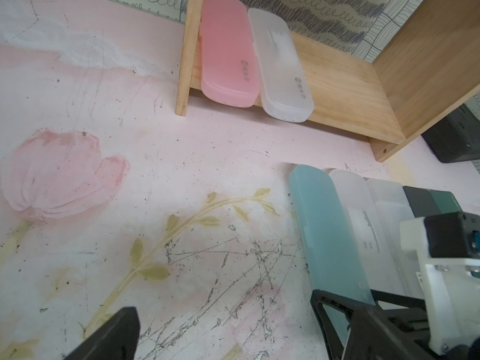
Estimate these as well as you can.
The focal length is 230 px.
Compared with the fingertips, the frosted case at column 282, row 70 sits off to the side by 53 mm to the right.
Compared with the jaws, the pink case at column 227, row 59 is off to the left.
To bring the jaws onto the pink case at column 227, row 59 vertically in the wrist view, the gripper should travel 97 mm up.
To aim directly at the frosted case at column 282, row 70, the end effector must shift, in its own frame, up.
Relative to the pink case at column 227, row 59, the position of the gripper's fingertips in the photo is lower.
